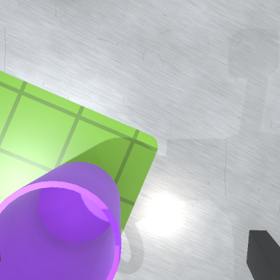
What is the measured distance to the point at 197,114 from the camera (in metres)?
0.288

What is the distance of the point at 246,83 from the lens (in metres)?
0.289

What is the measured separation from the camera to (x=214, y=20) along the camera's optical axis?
28.6cm

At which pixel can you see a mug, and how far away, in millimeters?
(60, 242), 270 millimeters

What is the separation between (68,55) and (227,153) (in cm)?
15.1

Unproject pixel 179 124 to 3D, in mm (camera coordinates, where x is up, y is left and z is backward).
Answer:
(13, -32, -287)

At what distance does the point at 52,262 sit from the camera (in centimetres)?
23.1

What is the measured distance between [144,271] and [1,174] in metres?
0.140

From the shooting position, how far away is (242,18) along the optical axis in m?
0.288

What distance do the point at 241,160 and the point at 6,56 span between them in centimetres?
20.6

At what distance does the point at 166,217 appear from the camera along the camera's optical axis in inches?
11.34

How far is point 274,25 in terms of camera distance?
11.40 inches

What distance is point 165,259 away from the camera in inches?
11.37

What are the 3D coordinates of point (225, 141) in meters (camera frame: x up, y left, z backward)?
(-0.002, -0.071, -0.290)

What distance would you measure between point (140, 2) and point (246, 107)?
122 mm
